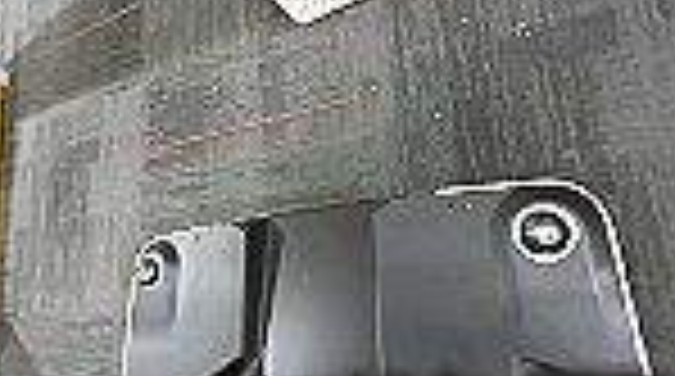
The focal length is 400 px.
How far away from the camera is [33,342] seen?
115.7 cm

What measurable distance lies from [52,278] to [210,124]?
2.388ft

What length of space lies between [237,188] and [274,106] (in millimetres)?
203

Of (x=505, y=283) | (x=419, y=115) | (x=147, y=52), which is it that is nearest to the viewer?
(x=505, y=283)

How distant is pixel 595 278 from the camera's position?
1.167 ft

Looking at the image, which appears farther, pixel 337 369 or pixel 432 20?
pixel 432 20

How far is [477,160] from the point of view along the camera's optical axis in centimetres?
68.4

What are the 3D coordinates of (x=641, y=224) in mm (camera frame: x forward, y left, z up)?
(579, -431, -52)

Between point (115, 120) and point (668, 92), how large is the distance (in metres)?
1.235

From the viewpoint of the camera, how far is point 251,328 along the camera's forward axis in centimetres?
52.7

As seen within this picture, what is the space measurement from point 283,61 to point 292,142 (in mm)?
192

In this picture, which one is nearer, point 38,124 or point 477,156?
point 477,156

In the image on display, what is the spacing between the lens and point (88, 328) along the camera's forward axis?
1.059 meters

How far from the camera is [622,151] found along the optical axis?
59.7 centimetres

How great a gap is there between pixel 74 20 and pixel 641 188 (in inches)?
61.65

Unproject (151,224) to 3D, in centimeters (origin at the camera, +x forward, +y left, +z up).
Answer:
(100.1, 48.0, -9.4)

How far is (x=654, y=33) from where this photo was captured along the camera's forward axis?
1.949 ft

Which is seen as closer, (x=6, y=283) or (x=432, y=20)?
(x=432, y=20)

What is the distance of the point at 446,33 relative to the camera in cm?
72.8

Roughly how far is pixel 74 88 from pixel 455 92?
1169 mm

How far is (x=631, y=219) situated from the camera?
1.915 feet

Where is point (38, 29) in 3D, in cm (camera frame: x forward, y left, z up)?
(134.6, 106.3, 56.4)

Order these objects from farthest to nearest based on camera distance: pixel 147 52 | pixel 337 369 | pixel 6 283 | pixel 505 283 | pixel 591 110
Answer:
pixel 6 283, pixel 147 52, pixel 591 110, pixel 337 369, pixel 505 283
